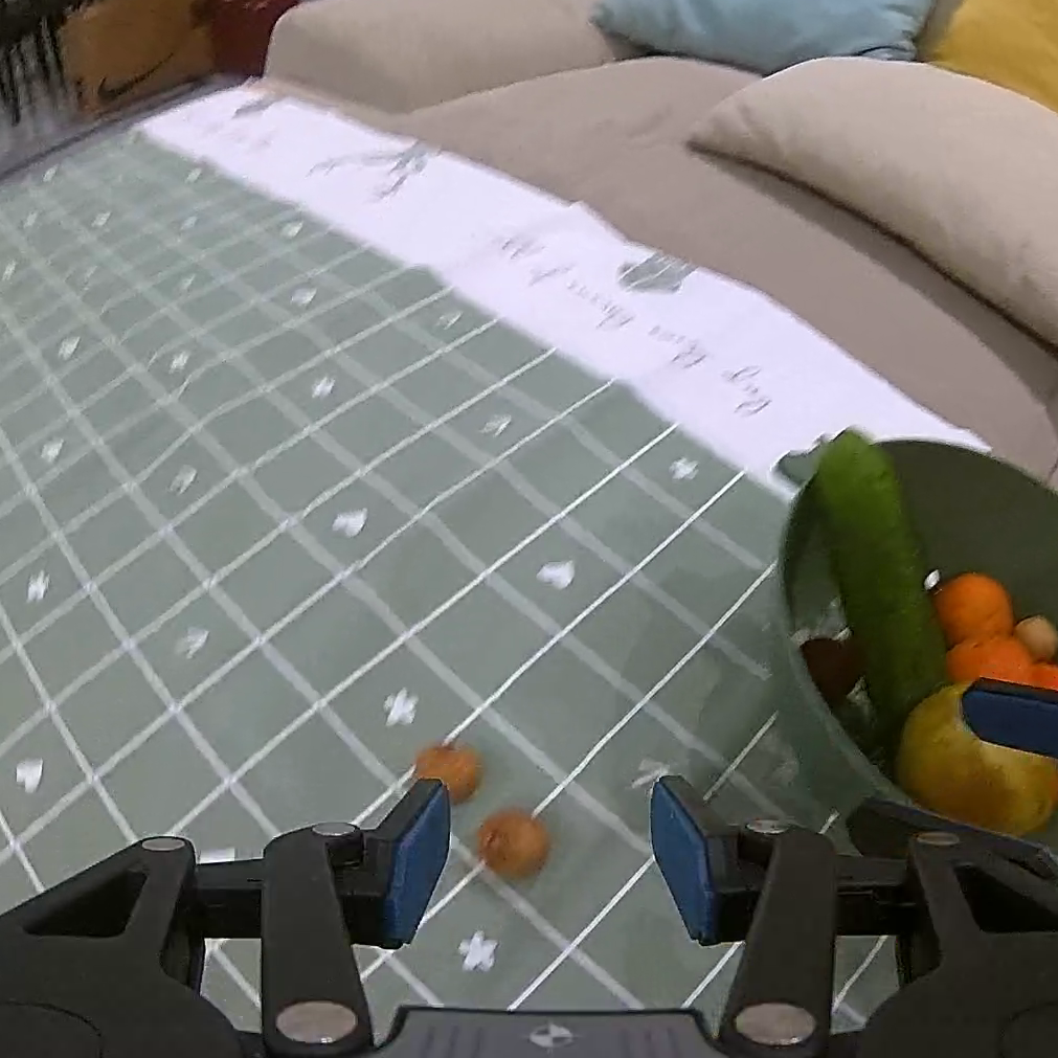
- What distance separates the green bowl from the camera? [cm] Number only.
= 33.7
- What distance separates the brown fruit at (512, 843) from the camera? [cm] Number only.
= 27.2
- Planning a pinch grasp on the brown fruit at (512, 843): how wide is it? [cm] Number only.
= 2.6
